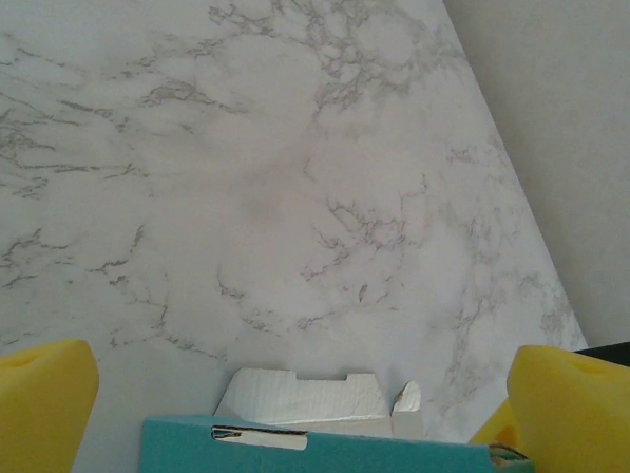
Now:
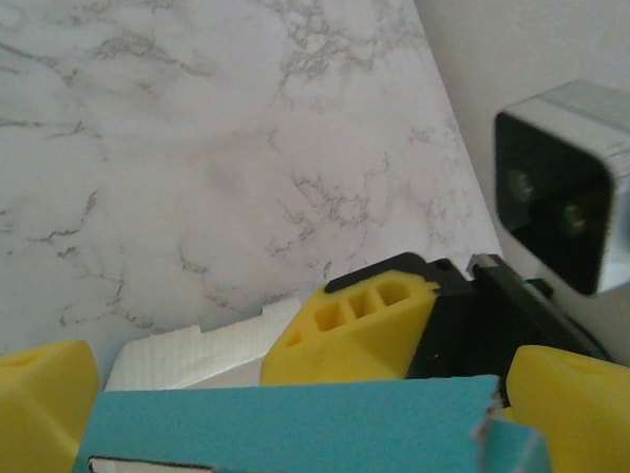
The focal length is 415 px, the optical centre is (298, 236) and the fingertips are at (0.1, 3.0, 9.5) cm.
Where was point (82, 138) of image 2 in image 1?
[132, 178]
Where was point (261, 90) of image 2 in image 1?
[295, 122]
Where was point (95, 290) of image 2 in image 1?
[142, 315]
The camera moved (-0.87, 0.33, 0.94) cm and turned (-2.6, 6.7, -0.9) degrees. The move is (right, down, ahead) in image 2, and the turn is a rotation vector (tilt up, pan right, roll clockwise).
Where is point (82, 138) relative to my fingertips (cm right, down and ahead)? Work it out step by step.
Match in image 1: (132, 178)
Lens distortion: small
With the camera's turn undone = (132, 178) rotated by (2.6, -6.7, 0.9) degrees = (72, 152)
Parallax in y = 152 − 138 = 14 px
Pixels from centre = 152 − 236 = -84 px
Depth = (focal length × move down − pixels from centre × move ahead) ÷ parallax = (415 × 0.33 − (-84) × 0.94) ÷ 14 = (136.95 − (-78.96)) ÷ 14 = 215.91 ÷ 14 = 15.4 cm
Right of the camera = (x − centre x) × depth ÷ focal length = (82 − 298) × 15.4 ÷ 415 = -8.0 cm
Down from the camera = (y − centre y) × depth ÷ focal length = (138 − 236) × 15.4 ÷ 415 = -3.6 cm
Offset = (right, down, depth) − fingertips = (-8.0, -3.6, 15.4) − (0.1, 3.0, 9.5) = (-8.1, -6.6, 5.9) cm
Would closing now pinch that exact spot? no
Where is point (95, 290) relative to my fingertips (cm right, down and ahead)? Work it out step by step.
Match in image 1: (142, 315)
Lens distortion: small
With the camera's turn undone = (142, 315) rotated by (2.6, -6.7, 0.9) degrees = (84, 296)
Parallax in x = 84 − 95 = -11 px
Pixels from centre = 84 − 298 = -214 px
Depth = (focal length × move right − pixels from centre × move ahead) ÷ parallax = (415 × (-0.87) − (-214) × 0.94) ÷ (-11) = (-361.05 − (-201.16)) ÷ (-11) = -159.89 ÷ (-11) = 14.5 cm
Right of the camera = (x − centre x) × depth ÷ focal length = (95 − 298) × 14.5 ÷ 415 = -7.1 cm
Down from the camera = (y − centre y) × depth ÷ focal length = (290 − 236) × 14.5 ÷ 415 = 1.9 cm
Offset = (right, down, depth) − fingertips = (-7.1, 1.9, 14.5) − (0.1, 3.0, 9.5) = (-7.2, -1.1, 5.0) cm
Would closing now pinch that exact spot? no
